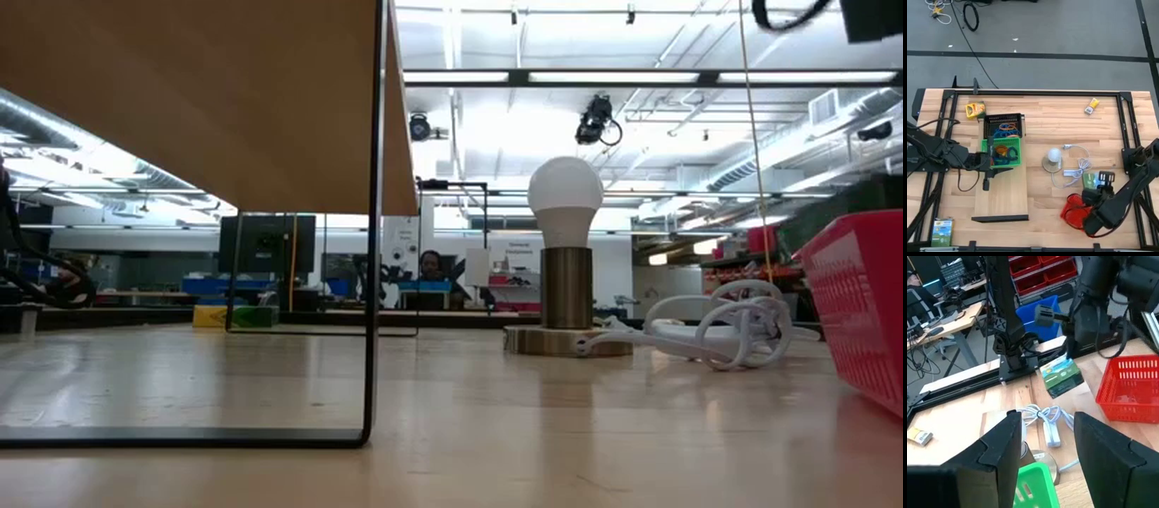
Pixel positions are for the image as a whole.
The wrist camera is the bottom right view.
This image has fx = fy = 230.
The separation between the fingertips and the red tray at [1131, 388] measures 42.9 centimetres.
